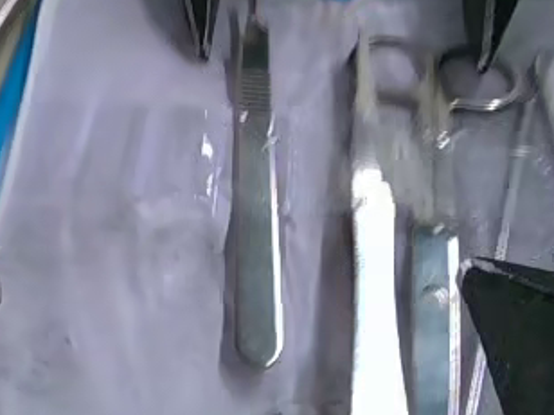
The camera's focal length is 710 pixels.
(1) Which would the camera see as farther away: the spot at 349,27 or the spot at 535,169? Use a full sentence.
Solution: For the spot at 349,27 versus the spot at 535,169, the deeper object is the spot at 349,27.
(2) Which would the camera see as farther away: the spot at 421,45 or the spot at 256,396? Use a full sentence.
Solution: For the spot at 421,45 versus the spot at 256,396, the deeper object is the spot at 421,45.
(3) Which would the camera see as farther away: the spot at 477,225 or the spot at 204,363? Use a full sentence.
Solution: For the spot at 477,225 versus the spot at 204,363, the deeper object is the spot at 477,225.
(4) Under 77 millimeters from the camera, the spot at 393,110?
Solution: no
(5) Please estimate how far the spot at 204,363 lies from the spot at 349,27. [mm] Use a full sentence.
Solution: Going straight from the spot at 204,363 to the spot at 349,27 covers 119 millimeters.
